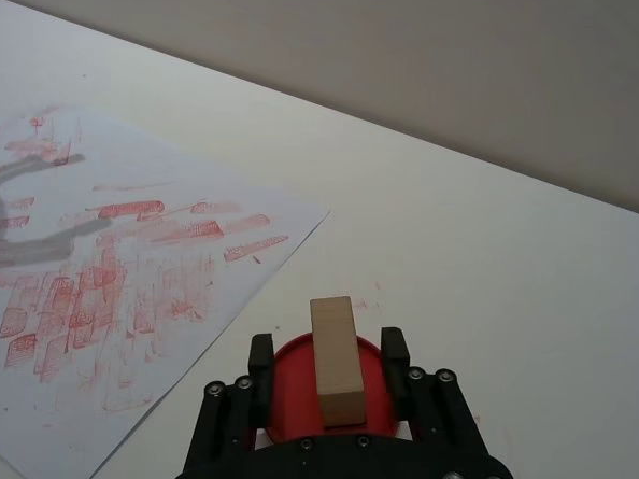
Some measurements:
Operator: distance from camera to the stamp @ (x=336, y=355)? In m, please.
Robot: 0.149 m.
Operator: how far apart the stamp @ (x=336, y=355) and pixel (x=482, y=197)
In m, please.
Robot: 0.214 m.
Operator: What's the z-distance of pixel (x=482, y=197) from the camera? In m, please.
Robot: 0.314 m.
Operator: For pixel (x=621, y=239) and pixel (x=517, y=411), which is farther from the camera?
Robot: Pixel (x=621, y=239).
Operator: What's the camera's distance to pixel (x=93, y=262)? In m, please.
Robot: 0.255 m.
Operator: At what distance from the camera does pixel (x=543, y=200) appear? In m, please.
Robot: 0.313 m.
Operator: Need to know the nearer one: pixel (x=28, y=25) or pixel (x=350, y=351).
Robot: Pixel (x=350, y=351).
